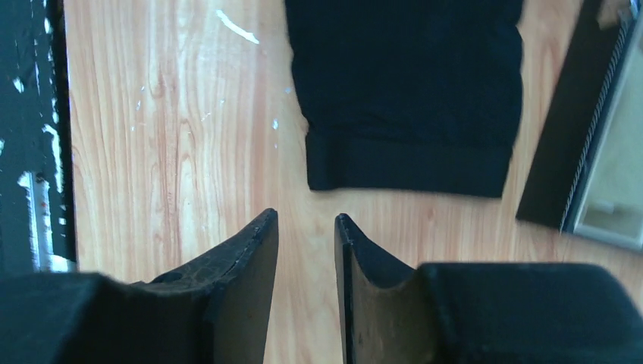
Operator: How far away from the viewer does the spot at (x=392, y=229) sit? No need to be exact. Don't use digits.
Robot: Twenty-six centimetres.
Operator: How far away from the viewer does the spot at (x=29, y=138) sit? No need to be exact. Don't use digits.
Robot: Twenty-one centimetres.
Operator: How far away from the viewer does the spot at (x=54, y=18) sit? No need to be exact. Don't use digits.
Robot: Twenty-one centimetres.
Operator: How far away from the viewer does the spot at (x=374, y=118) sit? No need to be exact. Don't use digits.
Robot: Twenty-three centimetres.
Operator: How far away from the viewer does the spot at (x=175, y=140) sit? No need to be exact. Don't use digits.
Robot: Twenty-three centimetres.
